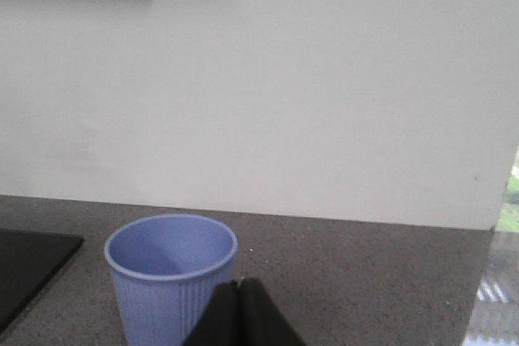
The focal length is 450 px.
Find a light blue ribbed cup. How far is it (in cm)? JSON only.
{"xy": [169, 260], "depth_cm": 32.5}
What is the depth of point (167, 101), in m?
0.542
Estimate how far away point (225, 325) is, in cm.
8.5
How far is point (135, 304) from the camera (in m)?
0.260
